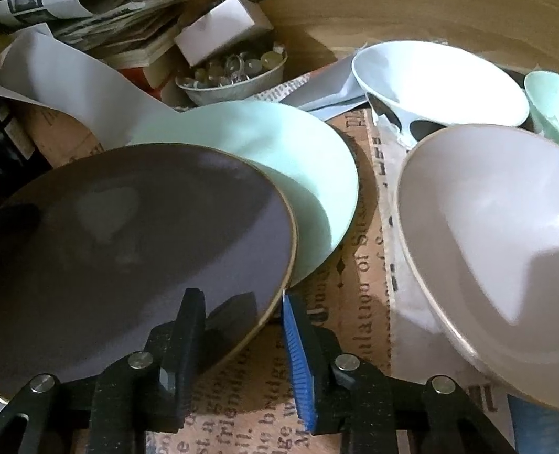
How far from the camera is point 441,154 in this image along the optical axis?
146 millimetres

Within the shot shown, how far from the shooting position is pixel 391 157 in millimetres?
213

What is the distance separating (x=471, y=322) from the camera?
13.2cm

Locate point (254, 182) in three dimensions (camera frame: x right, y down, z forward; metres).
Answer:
(-0.014, -0.025, 0.183)

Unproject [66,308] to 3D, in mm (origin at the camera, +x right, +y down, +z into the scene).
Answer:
(-106, 43, 134)

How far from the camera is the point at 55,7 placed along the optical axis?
0.163 metres

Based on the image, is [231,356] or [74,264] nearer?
[231,356]

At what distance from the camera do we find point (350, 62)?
9.33 inches

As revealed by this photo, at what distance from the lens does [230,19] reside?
21.9 cm

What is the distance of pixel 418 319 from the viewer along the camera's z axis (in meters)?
0.141

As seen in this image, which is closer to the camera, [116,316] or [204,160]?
[116,316]

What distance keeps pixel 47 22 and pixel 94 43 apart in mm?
56

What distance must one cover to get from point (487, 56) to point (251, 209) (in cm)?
29.4

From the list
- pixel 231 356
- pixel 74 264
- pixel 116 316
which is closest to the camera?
pixel 231 356

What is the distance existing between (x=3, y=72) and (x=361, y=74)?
290 millimetres

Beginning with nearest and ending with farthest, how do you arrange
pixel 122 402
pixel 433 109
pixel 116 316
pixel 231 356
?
pixel 122 402 → pixel 231 356 → pixel 116 316 → pixel 433 109

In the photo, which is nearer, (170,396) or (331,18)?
(170,396)

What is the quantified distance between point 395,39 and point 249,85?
0.528 feet

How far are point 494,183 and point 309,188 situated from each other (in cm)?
11.4

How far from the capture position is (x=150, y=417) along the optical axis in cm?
6.0

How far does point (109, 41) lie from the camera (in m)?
0.204

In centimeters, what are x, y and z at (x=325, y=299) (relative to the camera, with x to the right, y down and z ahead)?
(2.3, 3.5, 15.5)

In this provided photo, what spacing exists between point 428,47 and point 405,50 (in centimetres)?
2.3
